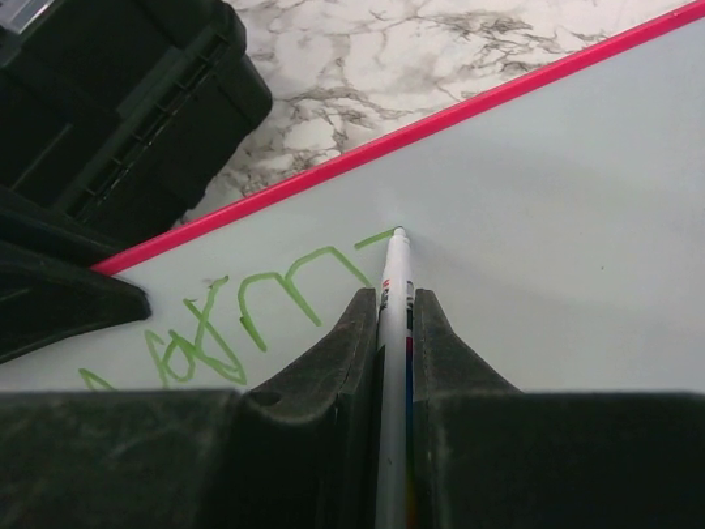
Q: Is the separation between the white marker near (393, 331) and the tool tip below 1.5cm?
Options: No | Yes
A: No
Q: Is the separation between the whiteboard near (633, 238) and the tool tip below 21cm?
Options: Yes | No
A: Yes
